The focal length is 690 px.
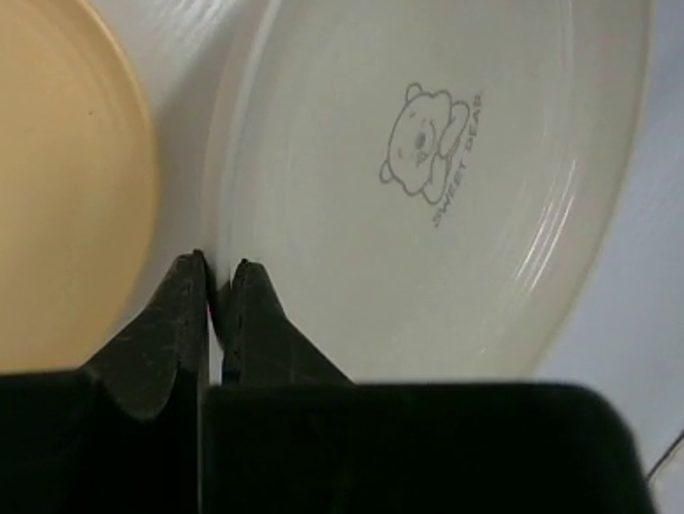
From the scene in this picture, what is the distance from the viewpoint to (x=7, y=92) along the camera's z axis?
25.4 cm

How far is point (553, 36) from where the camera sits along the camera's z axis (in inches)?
9.02

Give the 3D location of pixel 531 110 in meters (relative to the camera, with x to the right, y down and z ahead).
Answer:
(0.064, -0.050, 0.238)

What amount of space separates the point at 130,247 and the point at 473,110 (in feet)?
0.466

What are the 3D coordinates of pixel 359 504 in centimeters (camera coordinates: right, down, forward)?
(0.1, 1.1, 3.2)

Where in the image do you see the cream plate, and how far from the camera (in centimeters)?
(456, 122), 21.7 centimeters

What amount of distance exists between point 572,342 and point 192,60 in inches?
8.78

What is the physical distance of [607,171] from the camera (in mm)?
258

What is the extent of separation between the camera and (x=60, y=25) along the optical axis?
247 mm

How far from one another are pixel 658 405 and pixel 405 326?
205mm

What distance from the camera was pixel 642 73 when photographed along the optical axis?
24.7 cm

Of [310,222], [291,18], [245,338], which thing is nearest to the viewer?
[245,338]

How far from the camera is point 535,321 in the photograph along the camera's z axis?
26.3 cm

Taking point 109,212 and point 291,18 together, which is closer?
point 291,18

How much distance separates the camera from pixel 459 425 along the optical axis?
0.035 metres

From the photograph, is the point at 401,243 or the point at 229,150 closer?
the point at 229,150

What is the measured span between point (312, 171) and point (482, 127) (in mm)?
74

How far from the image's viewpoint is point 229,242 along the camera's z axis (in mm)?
140
